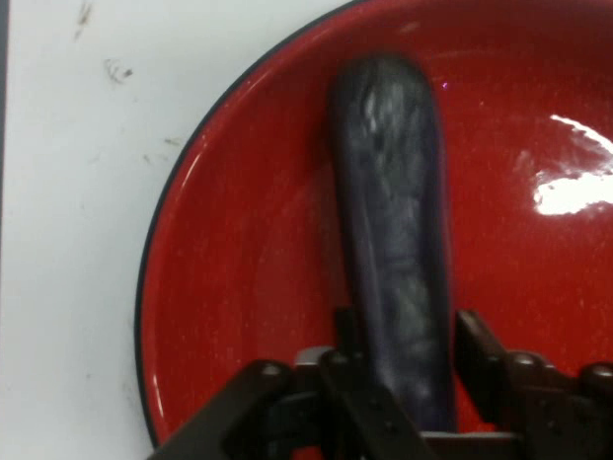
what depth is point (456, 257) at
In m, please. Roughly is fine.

approx. 0.23 m

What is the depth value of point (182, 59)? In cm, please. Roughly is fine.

approx. 27 cm

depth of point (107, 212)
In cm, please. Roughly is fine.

approx. 27 cm

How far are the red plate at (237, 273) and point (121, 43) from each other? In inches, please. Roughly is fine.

approx. 5 in

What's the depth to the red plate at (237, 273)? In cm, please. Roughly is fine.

approx. 24 cm

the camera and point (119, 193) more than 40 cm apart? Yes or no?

no

